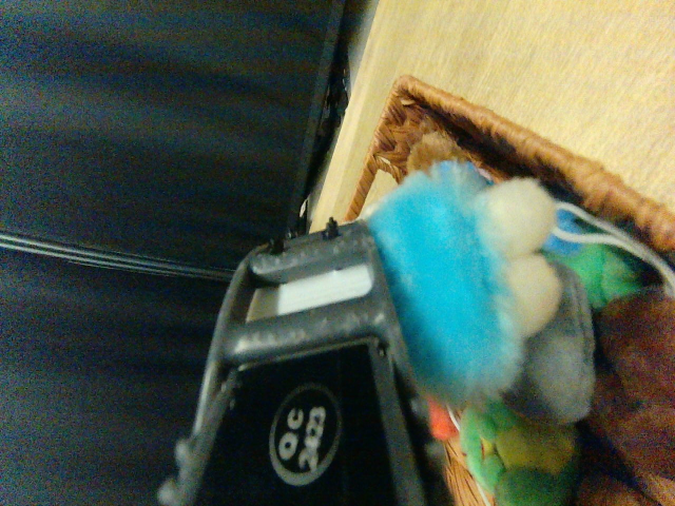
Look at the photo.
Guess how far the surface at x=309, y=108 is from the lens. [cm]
62.1cm

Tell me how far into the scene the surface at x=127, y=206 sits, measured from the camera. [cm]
60.1cm

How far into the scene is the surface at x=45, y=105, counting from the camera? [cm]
50.6cm

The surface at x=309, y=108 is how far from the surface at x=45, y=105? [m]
0.454m

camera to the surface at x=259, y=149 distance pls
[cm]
62.8cm

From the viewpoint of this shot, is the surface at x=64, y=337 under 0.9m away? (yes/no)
yes

